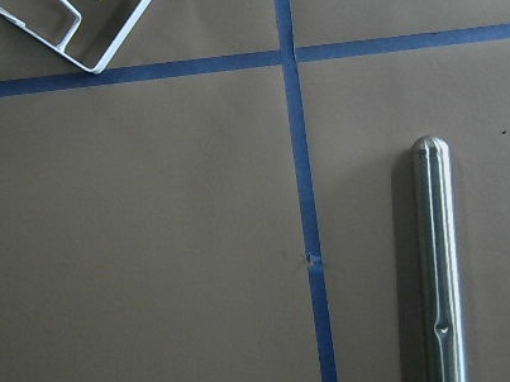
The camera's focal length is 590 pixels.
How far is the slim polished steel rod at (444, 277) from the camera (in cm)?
35.1
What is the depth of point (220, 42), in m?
0.380
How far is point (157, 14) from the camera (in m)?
0.378
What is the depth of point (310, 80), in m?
0.382
